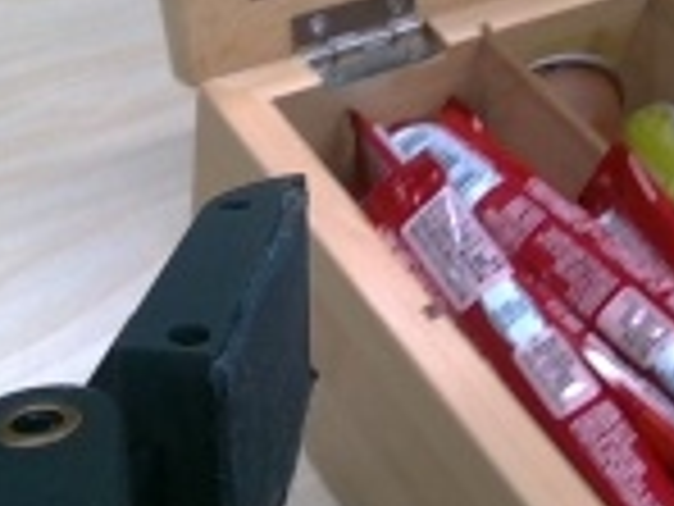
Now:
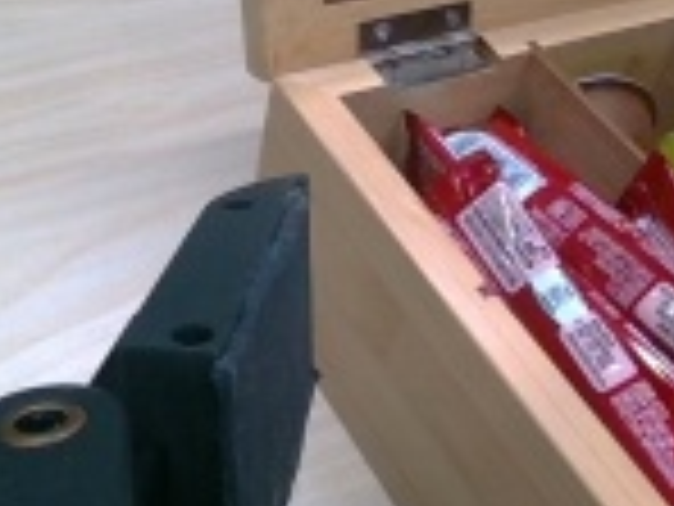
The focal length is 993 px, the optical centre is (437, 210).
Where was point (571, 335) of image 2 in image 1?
[526, 355]
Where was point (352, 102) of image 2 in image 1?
[286, 105]
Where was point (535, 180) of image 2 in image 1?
[488, 178]
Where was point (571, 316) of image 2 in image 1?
[526, 334]
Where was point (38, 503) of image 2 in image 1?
on the gripper
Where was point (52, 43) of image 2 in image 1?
out of view
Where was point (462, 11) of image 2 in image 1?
out of view
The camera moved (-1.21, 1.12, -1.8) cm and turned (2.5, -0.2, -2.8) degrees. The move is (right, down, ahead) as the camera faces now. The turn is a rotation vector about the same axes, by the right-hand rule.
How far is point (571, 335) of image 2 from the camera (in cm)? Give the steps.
Same point in image 1: (526, 355)
Lens distortion: small
With the camera's turn undone = (526, 355) rotated by (-2.5, 0.2, 2.8) degrees = (522, 404)
Shift in y = 404 - 335 = 69 px
Pixels from centre = 404 - 210 = 194 px
Depth = (focal length · move down - pixels from centre · move ahead) / shift = (993 · 1.12 - 194 · (-1.8)) / 69 = (1112.16 - (-349.2)) / 69 = 1461.36 / 69 = 21.2 cm
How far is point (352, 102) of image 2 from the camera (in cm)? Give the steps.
Same point in image 1: (286, 105)
Lens distortion: small
With the camera's turn undone = (286, 105) rotated by (-2.5, 0.2, 2.8) degrees = (294, 142)
Shift in x = 294 - 352 = -58 px
Pixels from centre = 294 - 437 = -143 px
Depth = (focal length · move right - pixels from centre · move ahead) / shift = (993 · (-1.21) - (-143) · (-1.8)) / (-58) = (-1201.53 - 257.4) / (-58) = -1458.93 / (-58) = 25.2 cm
